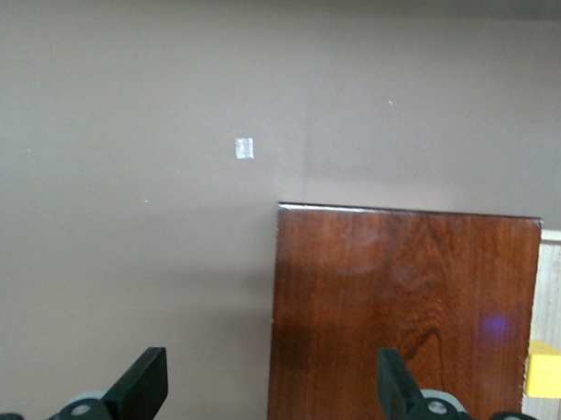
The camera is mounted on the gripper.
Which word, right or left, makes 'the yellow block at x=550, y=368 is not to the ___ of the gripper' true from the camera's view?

Left.

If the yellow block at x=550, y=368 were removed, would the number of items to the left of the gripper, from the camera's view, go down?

No.

